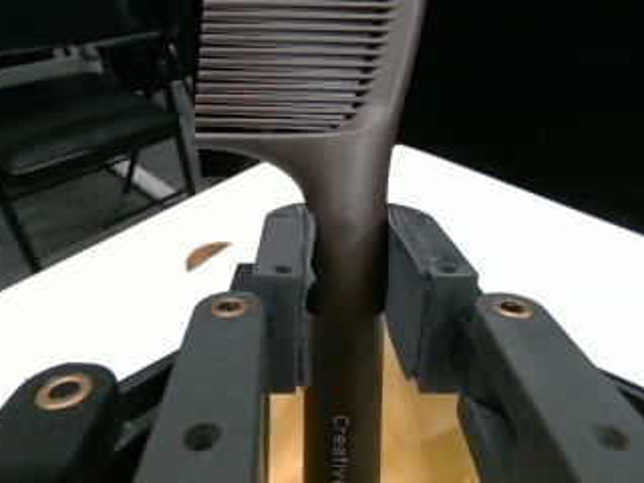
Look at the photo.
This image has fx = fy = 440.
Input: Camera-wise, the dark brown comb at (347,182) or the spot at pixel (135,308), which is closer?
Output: dark brown comb at (347,182)
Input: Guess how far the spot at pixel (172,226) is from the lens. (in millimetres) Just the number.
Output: 372
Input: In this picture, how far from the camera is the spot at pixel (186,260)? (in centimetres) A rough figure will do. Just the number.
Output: 34
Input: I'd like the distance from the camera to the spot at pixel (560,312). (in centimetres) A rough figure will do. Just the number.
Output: 30
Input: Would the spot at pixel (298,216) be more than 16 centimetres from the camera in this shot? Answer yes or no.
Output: No.
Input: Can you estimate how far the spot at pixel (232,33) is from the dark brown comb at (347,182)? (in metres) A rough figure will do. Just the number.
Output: 0.04
